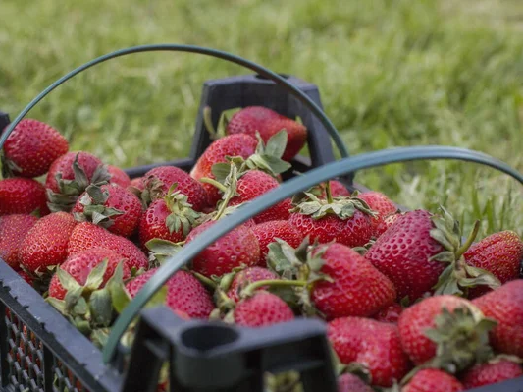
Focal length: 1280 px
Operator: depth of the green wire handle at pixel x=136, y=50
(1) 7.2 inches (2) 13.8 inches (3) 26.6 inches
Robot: (3)
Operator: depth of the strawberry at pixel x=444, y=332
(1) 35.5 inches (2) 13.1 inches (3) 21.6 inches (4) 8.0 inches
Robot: (3)
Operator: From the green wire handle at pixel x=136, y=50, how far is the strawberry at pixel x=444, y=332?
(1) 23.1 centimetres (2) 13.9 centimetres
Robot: (1)
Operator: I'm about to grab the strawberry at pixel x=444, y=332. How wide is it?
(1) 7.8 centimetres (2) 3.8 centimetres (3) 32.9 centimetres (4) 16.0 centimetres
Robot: (2)
